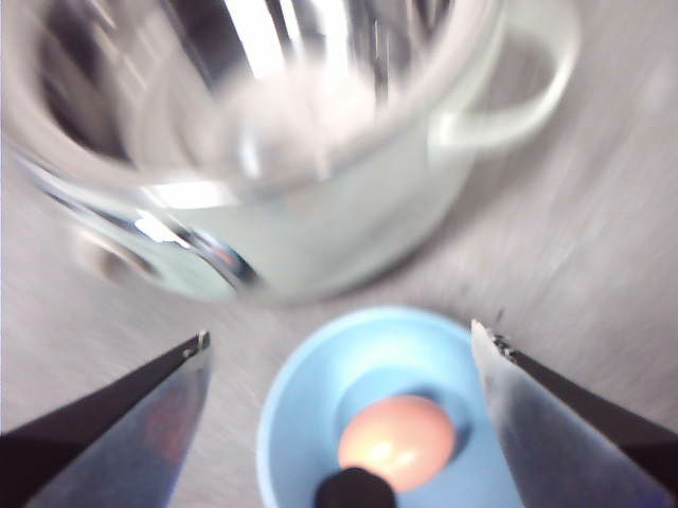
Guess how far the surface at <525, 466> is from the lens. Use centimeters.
roughly 10.6 cm
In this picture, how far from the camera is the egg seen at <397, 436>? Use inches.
roughly 9.0 in
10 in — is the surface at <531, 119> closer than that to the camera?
yes
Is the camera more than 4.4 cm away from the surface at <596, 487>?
yes
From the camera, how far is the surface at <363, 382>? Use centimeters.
roughly 25.8 cm
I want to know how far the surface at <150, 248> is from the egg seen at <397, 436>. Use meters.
roughly 0.142 m
